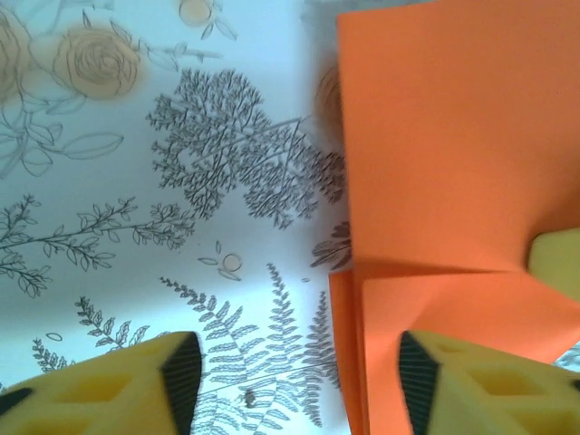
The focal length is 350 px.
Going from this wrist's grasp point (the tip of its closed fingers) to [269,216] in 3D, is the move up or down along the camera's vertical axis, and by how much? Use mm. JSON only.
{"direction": "up", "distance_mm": 35}

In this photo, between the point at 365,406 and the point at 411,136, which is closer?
the point at 411,136

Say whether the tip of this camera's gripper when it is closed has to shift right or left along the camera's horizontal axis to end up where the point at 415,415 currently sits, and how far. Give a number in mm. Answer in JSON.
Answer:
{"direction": "right", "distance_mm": 28}

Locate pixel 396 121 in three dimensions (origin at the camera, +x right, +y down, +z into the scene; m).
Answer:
(0.035, -0.033, 0.120)

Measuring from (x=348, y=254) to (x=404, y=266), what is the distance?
0.040 metres

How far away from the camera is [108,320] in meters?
0.131

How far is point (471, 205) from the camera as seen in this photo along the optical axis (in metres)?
0.124

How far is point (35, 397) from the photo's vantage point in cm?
6.1

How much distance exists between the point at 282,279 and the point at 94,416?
0.100 metres

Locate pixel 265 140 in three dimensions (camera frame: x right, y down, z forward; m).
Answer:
(-0.012, -0.033, 0.150)

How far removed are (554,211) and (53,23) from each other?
189mm

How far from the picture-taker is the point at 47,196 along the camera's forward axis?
4.89 inches

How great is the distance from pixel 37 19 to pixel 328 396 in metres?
0.189

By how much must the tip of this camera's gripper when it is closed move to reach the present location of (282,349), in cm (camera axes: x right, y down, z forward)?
(-0.7, 2.3, 6.0)

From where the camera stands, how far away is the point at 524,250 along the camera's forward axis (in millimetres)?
124

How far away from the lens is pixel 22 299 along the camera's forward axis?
0.400 feet

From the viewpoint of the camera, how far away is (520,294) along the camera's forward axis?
0.126 metres

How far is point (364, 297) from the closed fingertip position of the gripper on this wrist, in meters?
0.043

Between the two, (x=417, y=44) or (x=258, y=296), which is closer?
(x=417, y=44)

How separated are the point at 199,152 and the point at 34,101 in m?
0.058

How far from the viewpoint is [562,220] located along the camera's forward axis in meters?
0.122

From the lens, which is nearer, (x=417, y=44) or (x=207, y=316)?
(x=417, y=44)

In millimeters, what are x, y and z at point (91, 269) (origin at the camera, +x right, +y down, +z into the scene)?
(-74, 19, 129)

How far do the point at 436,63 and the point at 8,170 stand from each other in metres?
0.151

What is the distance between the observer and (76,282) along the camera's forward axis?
12.8 cm
